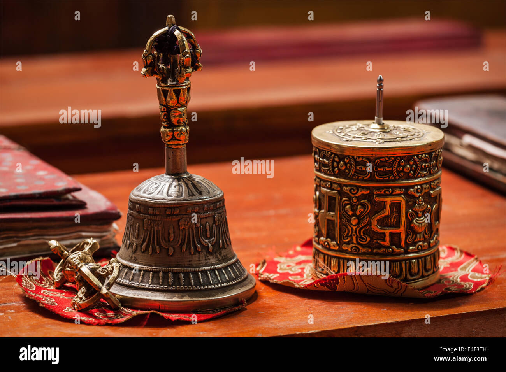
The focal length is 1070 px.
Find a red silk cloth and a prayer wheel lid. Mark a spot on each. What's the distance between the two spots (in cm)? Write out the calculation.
Red silk cloth: at (448, 281), depth: about 68.4 cm
Prayer wheel lid: at (377, 134), depth: about 65.2 cm
Offset in the image plane: about 10.5 cm
Depth offset = 68.4 - 65.2 = 3.2 cm
Straight-line distance = sqrt(offset in the image plane^2 + depth offset^2) = sqrt(10.5^2 + 3.2^2) = 11.0 cm
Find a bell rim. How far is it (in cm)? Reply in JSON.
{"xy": [186, 297], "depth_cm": 62.6}
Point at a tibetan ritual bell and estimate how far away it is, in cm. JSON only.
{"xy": [177, 207], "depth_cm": 63.0}
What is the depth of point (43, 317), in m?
0.636
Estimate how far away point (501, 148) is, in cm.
88.6
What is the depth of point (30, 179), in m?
0.764
